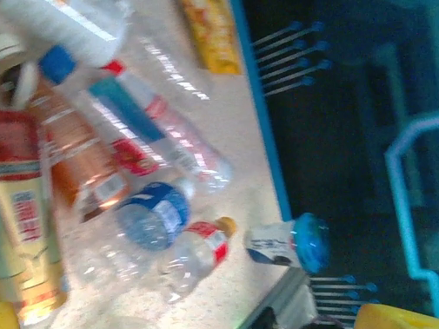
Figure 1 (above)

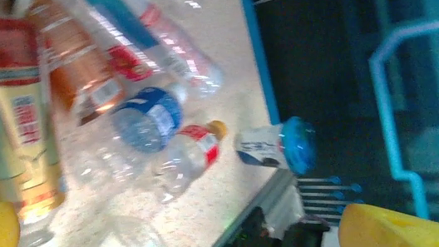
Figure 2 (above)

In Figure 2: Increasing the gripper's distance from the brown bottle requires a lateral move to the right.
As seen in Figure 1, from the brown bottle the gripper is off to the right.
